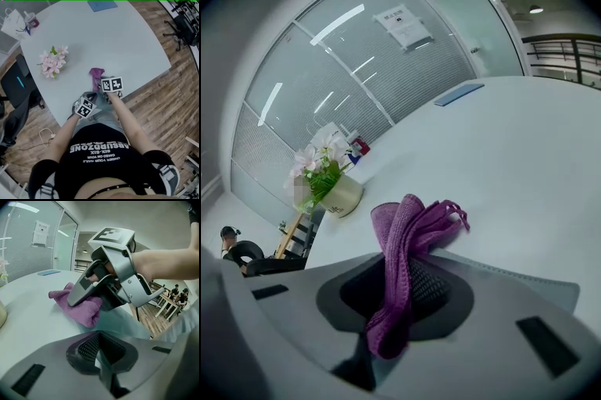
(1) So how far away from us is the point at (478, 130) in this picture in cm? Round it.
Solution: 20cm.
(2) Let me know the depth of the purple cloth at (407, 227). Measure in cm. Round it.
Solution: 10cm.
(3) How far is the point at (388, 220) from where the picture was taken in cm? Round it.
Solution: 11cm.
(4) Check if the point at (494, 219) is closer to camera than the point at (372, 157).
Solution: Yes.
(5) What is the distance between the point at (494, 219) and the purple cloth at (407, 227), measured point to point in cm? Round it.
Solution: 9cm.
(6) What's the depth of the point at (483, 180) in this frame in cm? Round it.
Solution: 14cm.
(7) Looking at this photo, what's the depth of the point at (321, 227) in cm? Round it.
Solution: 41cm.
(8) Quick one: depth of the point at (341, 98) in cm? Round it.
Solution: 90cm.
